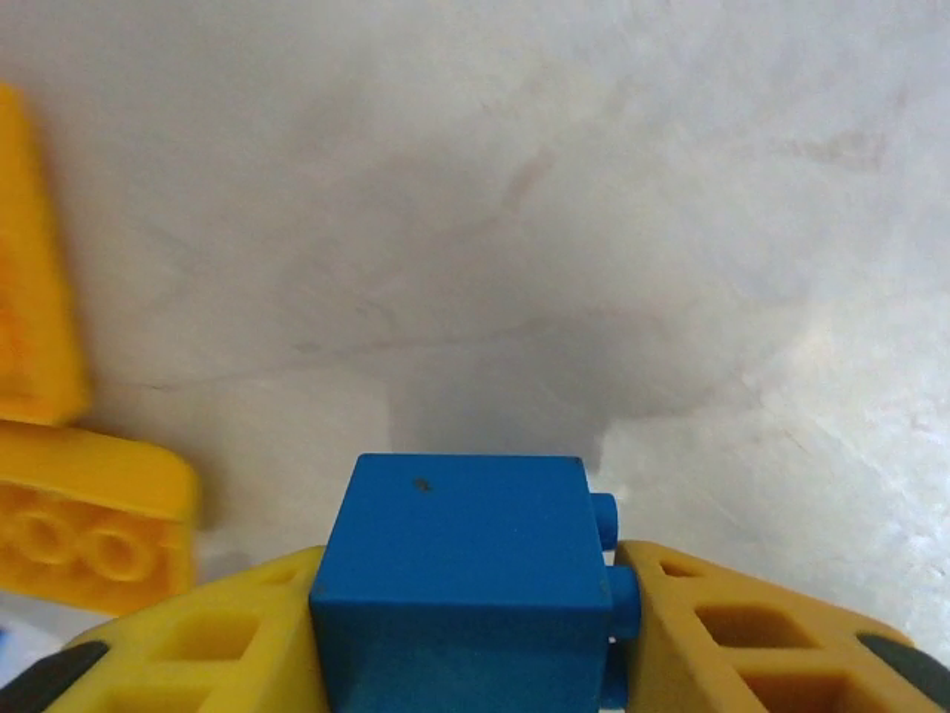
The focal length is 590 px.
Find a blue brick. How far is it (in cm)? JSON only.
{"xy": [460, 594], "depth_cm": 7.4}
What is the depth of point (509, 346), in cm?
11.1
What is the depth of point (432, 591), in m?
0.075
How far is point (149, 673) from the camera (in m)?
0.058
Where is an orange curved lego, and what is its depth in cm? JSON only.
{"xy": [45, 389], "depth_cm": 11.7}
